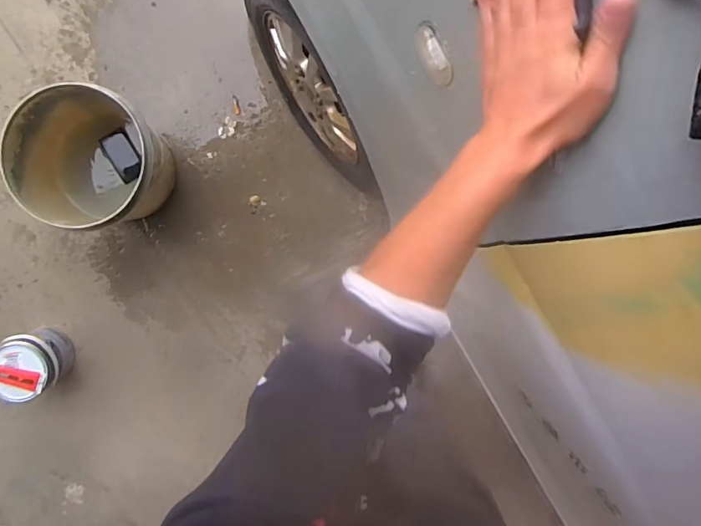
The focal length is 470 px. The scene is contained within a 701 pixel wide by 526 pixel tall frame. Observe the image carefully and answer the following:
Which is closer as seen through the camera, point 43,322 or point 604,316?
point 604,316

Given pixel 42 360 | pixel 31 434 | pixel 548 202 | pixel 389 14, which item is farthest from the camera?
pixel 31 434

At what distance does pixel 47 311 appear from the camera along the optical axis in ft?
4.152

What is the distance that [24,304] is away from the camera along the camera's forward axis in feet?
4.107

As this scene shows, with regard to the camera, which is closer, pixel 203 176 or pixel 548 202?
pixel 548 202

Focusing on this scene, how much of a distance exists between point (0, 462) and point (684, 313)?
5.350 ft

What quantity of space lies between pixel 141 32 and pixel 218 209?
0.540m

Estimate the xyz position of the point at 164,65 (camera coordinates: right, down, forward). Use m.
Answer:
(-0.529, -0.560, 1.257)

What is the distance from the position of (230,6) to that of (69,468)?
4.641 feet

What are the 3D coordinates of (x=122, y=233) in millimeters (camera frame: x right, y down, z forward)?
(-657, -85, 1288)

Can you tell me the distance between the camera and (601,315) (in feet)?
1.518

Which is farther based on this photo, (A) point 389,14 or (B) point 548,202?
(A) point 389,14

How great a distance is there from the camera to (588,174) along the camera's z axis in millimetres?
385

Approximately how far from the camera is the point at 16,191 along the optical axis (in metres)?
0.940

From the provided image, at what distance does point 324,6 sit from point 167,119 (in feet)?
2.749

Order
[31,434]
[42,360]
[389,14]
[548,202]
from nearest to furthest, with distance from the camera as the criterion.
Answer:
1. [548,202]
2. [389,14]
3. [42,360]
4. [31,434]

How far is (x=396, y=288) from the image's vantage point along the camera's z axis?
1.201ft

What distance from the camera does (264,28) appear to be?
1035mm

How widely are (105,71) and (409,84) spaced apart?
1089mm

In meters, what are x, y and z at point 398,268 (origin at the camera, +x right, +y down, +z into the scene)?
(0.035, 0.003, 0.369)

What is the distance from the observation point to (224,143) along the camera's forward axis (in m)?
1.299

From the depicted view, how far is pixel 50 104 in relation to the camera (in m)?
0.945

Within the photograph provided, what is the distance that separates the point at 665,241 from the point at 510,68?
0.166 metres
